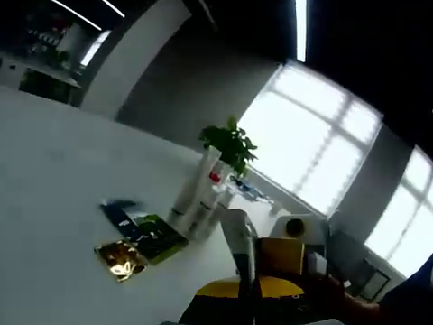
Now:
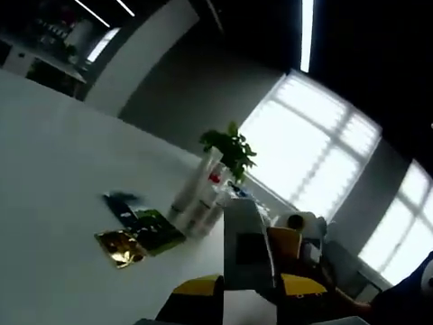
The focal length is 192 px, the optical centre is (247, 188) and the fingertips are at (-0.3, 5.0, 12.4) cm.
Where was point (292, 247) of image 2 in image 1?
[293, 260]
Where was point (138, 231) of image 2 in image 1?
[138, 240]
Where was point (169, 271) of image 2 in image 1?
[174, 278]
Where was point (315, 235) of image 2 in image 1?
[318, 240]
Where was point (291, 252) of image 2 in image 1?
[293, 268]
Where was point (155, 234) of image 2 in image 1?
[156, 241]
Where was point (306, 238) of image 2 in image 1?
[308, 246]
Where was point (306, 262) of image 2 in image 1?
[311, 275]
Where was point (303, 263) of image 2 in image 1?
[308, 276]
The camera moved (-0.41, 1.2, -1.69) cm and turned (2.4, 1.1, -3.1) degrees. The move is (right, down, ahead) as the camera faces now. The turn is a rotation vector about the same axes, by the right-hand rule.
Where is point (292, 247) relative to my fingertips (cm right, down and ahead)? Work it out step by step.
Match in image 1: (293, 260)
Lens distortion: small
Corrected for the turn = (293, 260) rotated by (-2.4, -1.1, 3.1) degrees = (286, 271)
Shift in y = 271 - 247 = 24 px
Pixels from centre = 271 - 188 = 83 px
Depth = (focal length · move down - pixels from centre · move ahead) / shift = (192 · 1.2 - 83 · (-1.69)) / 24 = (230.4 - (-140.27)) / 24 = 370.67 / 24 = 15.4 cm
Right of the camera ≈ 3.9 cm
Down from the camera ≈ 5.0 cm
From the fingertips = (right, down, depth) - fingertips = (3.9, 5.0, 15.4) - (-0.3, 5.0, 12.4) = (4.2, 0.0, 3.0) cm
Between the fingers? no
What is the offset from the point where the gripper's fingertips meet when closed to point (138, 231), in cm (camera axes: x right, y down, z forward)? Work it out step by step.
Match in image 1: (138, 240)
Lens distortion: noticeable, but triangulation still works here
Corrected for the turn = (138, 240) rotated by (-2.4, -1.1, 3.1) degrees = (129, 243)
Shift in y = 243 - 231 = 12 px
Pixels from centre = 243 - 188 = 55 px
Depth = (focal length · move down - pixels from centre · move ahead) / shift = (192 · 1.2 - 55 · (-1.69)) / 12 = (230.4 - (-92.95)) / 12 = 323.35 / 12 = 26.9 cm
Right of the camera ≈ -17.6 cm
Down from the camera ≈ 6.9 cm
From the fingertips = (right, down, depth) - fingertips = (-17.6, 6.9, 26.9) - (-0.3, 5.0, 12.4) = (-17.3, 1.9, 14.5) cm
Between the fingers? no
